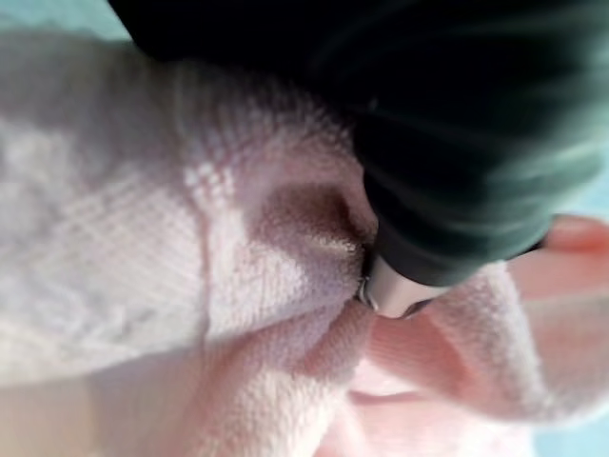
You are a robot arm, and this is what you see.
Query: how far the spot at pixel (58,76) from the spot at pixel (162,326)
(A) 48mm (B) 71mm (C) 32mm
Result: B
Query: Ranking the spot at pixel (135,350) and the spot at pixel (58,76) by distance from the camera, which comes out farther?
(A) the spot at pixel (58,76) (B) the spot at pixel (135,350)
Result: B
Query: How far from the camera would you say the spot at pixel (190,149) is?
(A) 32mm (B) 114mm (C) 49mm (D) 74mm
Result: D
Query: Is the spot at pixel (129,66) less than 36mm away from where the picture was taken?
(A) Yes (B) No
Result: B
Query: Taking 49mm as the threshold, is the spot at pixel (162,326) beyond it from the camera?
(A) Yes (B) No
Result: A
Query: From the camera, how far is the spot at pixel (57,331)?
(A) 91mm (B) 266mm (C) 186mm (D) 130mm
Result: A
